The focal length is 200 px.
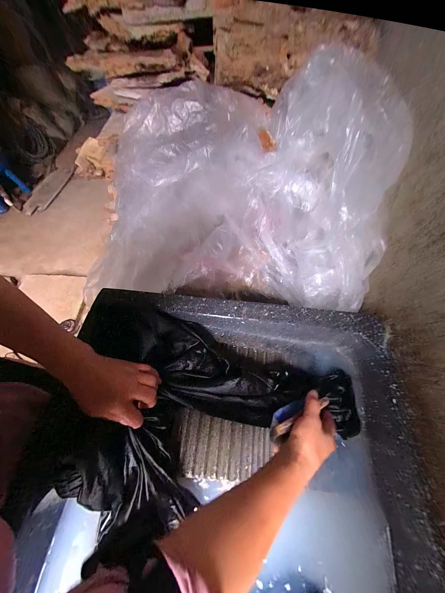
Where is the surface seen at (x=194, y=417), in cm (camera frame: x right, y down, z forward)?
(-4.9, 21.3, 35.1)

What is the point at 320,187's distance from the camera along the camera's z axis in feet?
1.484

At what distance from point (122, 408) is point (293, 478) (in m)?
0.233

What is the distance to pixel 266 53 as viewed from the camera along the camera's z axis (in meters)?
0.465

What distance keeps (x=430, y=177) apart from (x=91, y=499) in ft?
2.289

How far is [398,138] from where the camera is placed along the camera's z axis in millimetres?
362

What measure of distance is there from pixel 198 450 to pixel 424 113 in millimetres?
669

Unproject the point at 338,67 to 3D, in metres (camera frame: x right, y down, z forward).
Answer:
(0.205, -0.405, 0.351)

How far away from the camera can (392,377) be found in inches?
13.80

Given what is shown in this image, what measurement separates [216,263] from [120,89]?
54.1 cm

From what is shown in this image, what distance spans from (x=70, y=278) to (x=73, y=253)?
251 mm

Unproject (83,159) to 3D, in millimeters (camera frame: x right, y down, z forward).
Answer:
(-452, -448, 647)

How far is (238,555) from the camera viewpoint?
0.169 m

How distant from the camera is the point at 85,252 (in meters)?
1.477

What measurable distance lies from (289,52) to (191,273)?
571 mm

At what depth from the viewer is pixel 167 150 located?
43.4 cm

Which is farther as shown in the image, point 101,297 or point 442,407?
point 101,297

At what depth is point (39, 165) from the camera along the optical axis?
188.1cm

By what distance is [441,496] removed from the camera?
263mm

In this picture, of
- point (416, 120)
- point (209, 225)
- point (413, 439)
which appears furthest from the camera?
point (209, 225)

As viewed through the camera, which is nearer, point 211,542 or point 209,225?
point 211,542

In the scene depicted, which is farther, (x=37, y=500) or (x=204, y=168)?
(x=204, y=168)

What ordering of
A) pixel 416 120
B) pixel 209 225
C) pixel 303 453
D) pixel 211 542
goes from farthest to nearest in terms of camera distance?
pixel 209 225
pixel 416 120
pixel 303 453
pixel 211 542
